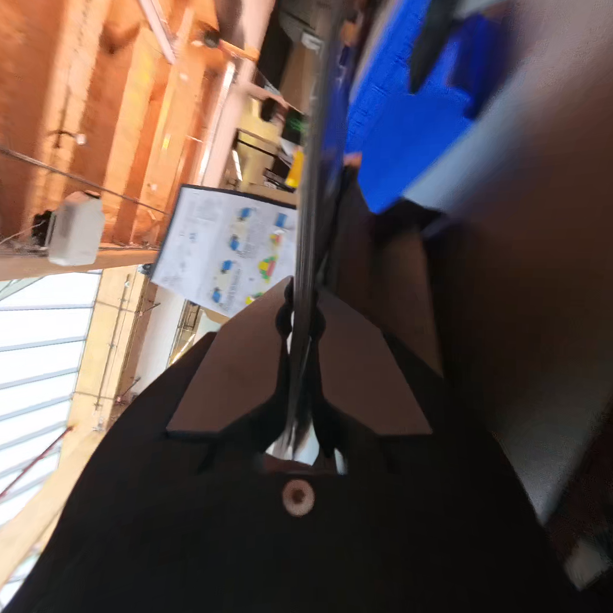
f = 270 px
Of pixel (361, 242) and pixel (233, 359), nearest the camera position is pixel (233, 359).
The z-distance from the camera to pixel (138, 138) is 4.9 metres.
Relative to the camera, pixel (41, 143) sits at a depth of 2.7 metres.
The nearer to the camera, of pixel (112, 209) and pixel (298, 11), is pixel (298, 11).
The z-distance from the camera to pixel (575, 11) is 0.2 metres.
